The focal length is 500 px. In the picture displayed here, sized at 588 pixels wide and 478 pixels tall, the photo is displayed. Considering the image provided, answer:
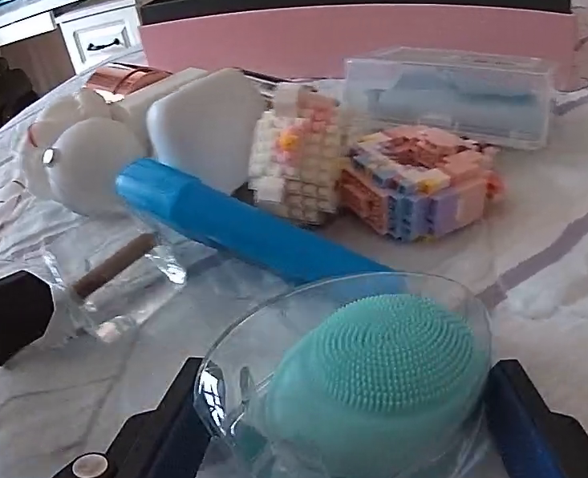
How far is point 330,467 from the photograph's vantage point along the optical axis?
0.299ft

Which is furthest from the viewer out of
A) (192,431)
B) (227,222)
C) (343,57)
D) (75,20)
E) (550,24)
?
(75,20)

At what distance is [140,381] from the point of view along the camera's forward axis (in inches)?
5.36

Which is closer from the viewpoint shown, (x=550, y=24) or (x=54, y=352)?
(x=54, y=352)

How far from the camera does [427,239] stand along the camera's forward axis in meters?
0.16

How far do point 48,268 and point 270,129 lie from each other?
0.11 meters

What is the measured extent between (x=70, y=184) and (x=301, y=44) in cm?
16.5

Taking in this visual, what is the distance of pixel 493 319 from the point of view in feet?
0.43

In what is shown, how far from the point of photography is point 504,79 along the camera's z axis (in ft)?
0.59

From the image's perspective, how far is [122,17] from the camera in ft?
3.59

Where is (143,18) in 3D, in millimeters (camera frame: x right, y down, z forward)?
(-110, -154, 314)

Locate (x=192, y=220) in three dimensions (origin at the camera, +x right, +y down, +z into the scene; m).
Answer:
(-0.031, -0.006, 0.149)

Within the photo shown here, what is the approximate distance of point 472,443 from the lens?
0.10 meters

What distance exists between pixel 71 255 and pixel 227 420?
0.12m

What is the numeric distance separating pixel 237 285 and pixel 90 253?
70mm

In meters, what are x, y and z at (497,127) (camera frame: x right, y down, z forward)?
(0.082, -0.046, 0.186)

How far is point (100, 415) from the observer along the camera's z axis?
12.8 cm

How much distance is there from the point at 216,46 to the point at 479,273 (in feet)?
0.78

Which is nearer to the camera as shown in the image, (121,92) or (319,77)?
(121,92)

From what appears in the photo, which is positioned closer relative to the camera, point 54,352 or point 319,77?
point 54,352

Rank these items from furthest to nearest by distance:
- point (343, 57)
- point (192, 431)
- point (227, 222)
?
point (343, 57)
point (227, 222)
point (192, 431)

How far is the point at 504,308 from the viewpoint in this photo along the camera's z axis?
134 mm

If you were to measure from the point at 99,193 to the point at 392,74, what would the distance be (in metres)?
0.13
